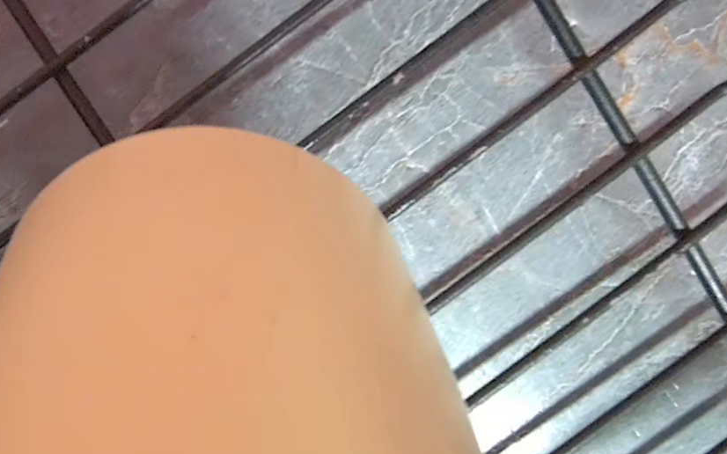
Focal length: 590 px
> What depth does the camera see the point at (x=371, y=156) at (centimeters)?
18.0
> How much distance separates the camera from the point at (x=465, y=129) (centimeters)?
18.7
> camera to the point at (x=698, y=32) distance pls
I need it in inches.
8.1
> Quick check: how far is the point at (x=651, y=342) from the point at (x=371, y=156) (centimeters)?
10.1
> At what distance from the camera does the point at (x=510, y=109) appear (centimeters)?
19.1
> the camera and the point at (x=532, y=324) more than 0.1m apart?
yes
